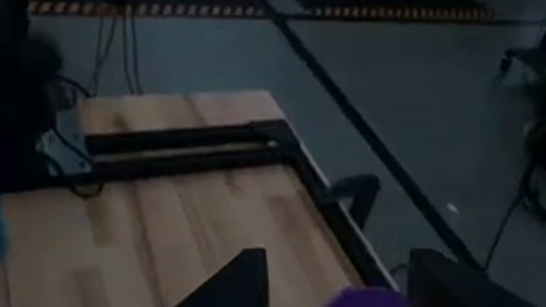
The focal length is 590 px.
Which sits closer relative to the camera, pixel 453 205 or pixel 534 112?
pixel 453 205

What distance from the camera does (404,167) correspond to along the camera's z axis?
237.2 centimetres

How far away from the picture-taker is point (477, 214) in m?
2.222

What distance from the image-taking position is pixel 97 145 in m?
0.787

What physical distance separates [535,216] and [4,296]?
6.933 ft

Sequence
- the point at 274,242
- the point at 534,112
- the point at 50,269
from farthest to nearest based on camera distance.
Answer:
the point at 534,112 → the point at 274,242 → the point at 50,269

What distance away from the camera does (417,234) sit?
2069 mm

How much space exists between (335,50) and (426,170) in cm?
93.1

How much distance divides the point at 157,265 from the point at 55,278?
0.354 feet

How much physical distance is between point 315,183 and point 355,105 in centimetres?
188.6

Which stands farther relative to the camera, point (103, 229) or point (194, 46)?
point (194, 46)

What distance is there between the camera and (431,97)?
2.867 m

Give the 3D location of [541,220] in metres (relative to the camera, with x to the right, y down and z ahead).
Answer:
(1.035, 0.257, 2.259)

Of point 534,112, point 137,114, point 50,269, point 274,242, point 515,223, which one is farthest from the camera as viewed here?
point 534,112

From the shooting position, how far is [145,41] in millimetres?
2702

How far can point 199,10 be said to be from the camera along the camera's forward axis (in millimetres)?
3066

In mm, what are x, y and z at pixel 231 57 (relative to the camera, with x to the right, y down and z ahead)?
(-189, -436, 2747)

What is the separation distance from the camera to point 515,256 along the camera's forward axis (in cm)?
206.7

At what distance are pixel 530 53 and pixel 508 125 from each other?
0.576 m

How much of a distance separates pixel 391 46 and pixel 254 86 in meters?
0.979

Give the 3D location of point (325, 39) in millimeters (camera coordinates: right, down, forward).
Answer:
(277, -589, 3106)

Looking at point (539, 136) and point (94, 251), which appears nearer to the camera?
point (94, 251)

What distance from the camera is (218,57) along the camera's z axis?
8.933 ft
